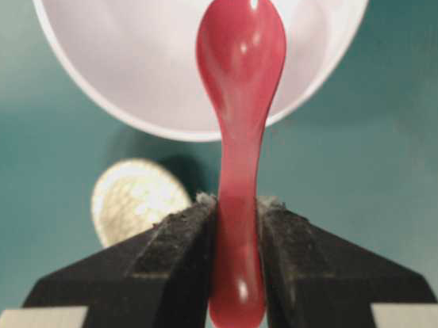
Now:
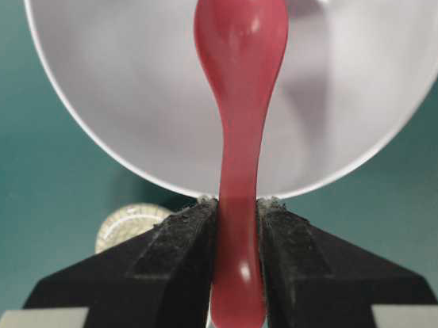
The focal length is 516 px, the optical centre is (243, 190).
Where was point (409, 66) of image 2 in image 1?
[347, 16]
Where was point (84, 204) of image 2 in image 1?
[84, 170]
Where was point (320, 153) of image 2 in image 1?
[278, 97]
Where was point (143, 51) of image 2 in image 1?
[130, 20]
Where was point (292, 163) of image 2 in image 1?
hidden
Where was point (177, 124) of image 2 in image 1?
[159, 81]
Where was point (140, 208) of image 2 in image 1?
[131, 164]
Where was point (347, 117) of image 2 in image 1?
[302, 67]
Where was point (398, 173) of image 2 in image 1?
[358, 128]
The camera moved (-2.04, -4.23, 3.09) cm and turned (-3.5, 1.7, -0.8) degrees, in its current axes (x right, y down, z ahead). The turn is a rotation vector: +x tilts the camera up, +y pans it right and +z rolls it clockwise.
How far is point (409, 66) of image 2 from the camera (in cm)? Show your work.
In image 1: (347, 16)
Lens distortion: small
Corrected for the turn = (347, 16) rotated by (3.5, -1.7, 0.8) degrees = (336, -17)
Shift in y = -17 − 66 = -83 px
Pixels from centre = -17 − 190 = -207 px
Depth = (focal length × move down − pixels from centre × move ahead) ÷ shift = (516 × (-4.23) − (-207) × 3.09) ÷ (-83) = (-2182.68 − (-639.63)) ÷ (-83) = -1543.05 ÷ (-83) = 18.6 cm
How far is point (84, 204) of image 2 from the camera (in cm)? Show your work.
In image 1: (84, 170)
Lens distortion: small
Corrected for the turn = (84, 170) rotated by (3.5, -1.7, 0.8) degrees = (67, 136)
Shift in y = 136 − 204 = -68 px
Pixels from centre = 136 − 190 = -54 px
Depth = (focal length × move down − pixels from centre × move ahead) ÷ shift = (516 × (-4.23) − (-54) × 3.09) ÷ (-68) = (-2182.68 − (-166.86)) ÷ (-68) = -2015.82 ÷ (-68) = 29.6 cm
